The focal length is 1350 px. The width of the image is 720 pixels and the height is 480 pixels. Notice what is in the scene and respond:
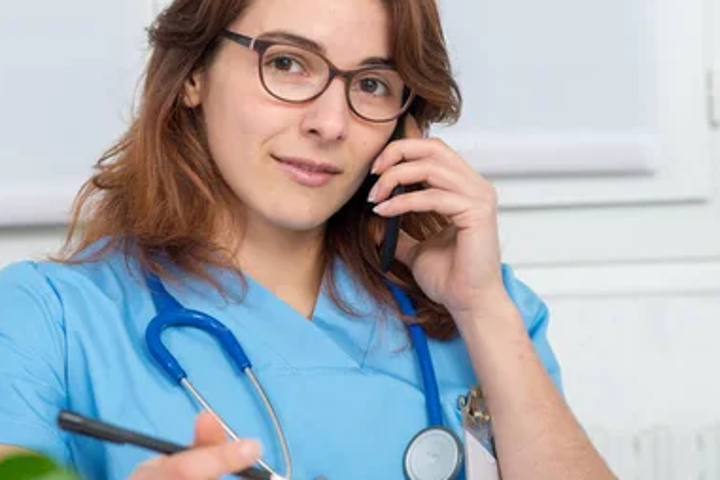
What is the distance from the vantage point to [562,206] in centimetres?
212

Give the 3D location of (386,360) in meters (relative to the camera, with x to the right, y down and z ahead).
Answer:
(0.03, 0.13, 1.43)

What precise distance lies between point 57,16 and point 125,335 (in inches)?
28.8

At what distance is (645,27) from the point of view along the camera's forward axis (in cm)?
215

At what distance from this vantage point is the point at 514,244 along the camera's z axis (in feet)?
6.88

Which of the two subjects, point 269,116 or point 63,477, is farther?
point 269,116

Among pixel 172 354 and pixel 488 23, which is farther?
pixel 488 23

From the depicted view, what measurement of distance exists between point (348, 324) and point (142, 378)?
25cm

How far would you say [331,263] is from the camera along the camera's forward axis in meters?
1.54

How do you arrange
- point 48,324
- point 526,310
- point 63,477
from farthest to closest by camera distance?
point 526,310
point 48,324
point 63,477

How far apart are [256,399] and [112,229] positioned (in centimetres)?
28

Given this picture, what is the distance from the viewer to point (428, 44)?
1498mm

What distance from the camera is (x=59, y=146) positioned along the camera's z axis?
193 cm

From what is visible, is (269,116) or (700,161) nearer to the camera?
(269,116)

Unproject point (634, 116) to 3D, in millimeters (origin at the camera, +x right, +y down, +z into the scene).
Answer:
(435, -196, 2149)

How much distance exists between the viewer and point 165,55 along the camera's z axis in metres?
1.54

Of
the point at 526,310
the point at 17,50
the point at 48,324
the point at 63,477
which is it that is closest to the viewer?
the point at 63,477

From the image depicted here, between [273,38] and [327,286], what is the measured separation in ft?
0.93

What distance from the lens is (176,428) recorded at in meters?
1.31

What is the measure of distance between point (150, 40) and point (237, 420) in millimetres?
499

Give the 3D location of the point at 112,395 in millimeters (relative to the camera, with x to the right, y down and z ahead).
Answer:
(-240, 151, 1311)

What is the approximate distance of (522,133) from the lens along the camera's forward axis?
211 centimetres

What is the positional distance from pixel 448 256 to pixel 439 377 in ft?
0.45
